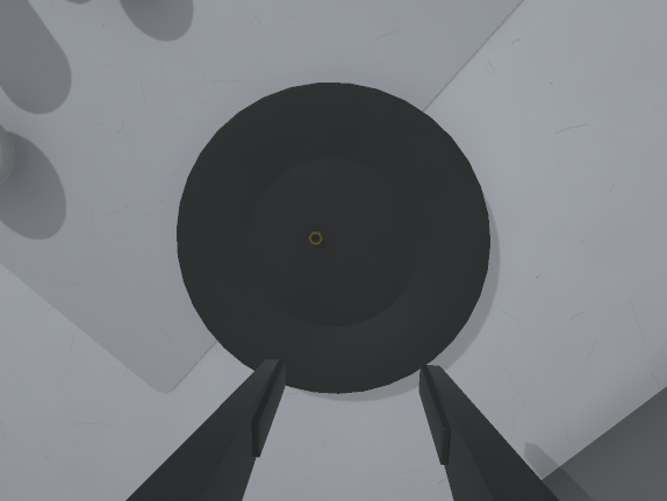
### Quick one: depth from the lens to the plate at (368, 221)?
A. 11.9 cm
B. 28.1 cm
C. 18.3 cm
B. 28.1 cm

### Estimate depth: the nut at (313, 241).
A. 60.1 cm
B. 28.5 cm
B. 28.5 cm

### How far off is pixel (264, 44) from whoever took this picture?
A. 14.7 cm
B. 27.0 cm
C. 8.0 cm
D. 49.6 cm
B. 27.0 cm

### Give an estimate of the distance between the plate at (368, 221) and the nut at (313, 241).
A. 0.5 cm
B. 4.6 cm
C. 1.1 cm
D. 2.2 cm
B. 4.6 cm

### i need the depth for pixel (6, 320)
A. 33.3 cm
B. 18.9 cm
A. 33.3 cm

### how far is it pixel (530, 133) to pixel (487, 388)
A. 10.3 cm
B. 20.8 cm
B. 20.8 cm

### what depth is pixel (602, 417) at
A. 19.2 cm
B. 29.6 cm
B. 29.6 cm

